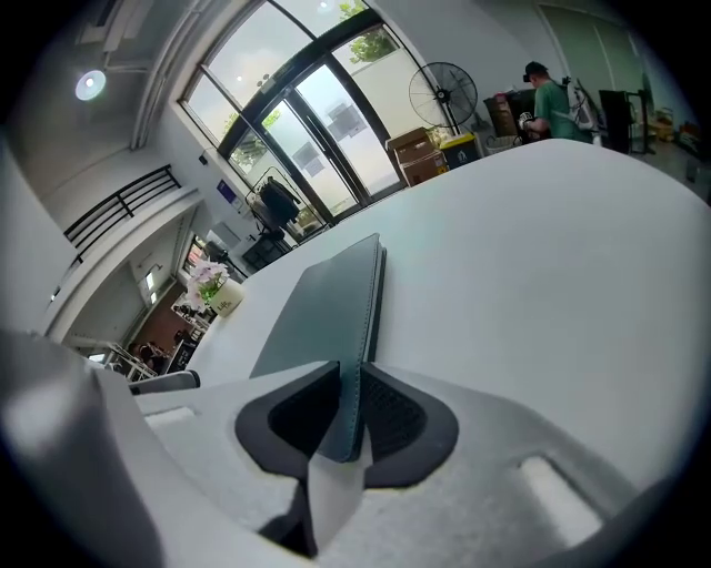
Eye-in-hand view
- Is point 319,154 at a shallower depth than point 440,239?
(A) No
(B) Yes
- (A) No
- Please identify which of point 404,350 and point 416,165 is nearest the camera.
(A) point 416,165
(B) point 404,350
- (B) point 404,350
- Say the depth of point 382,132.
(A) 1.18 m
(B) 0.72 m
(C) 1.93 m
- (C) 1.93 m
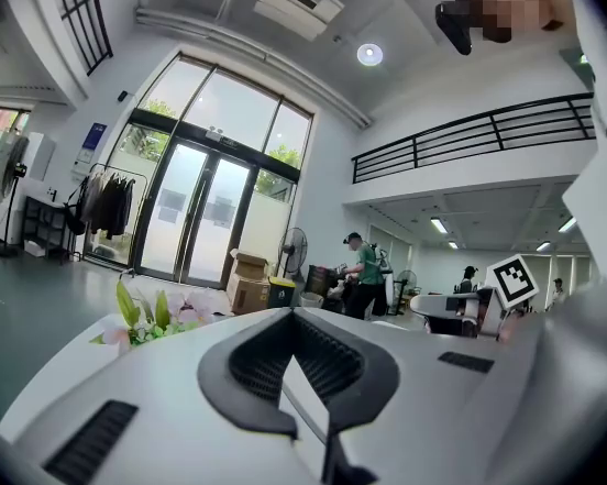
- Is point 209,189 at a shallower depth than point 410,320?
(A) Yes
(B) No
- (A) Yes
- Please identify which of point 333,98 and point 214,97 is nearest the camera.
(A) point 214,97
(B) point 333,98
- (A) point 214,97
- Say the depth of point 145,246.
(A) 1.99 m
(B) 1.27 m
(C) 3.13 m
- (A) 1.99 m
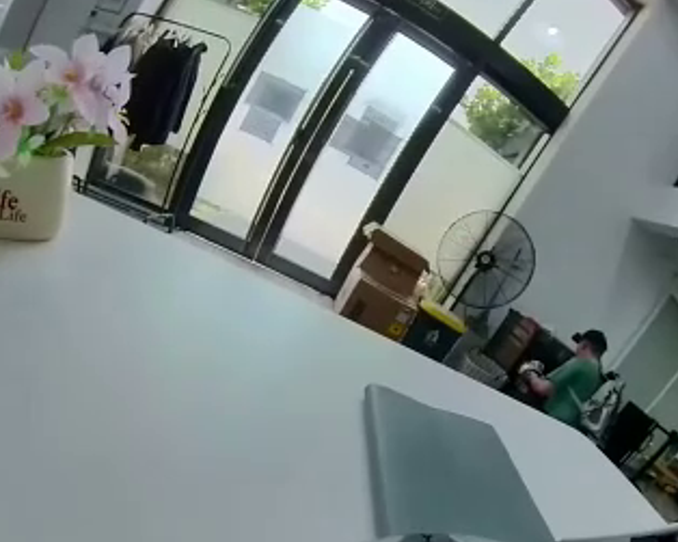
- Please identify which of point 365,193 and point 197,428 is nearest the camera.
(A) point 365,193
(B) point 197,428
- (B) point 197,428
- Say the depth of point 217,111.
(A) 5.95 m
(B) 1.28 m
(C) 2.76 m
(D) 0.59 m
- (C) 2.76 m
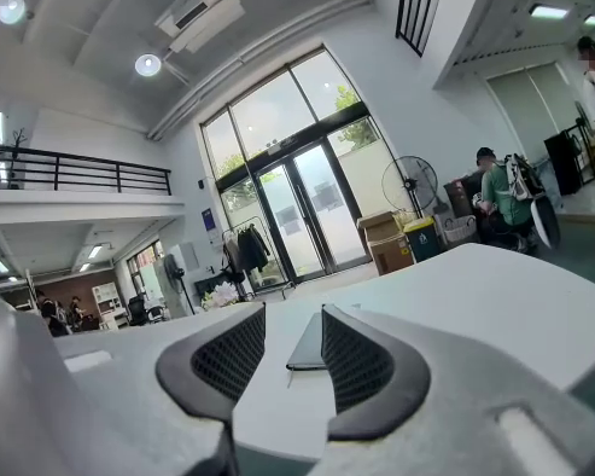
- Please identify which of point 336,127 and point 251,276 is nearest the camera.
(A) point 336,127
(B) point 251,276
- (A) point 336,127
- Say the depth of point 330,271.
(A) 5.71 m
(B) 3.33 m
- (B) 3.33 m
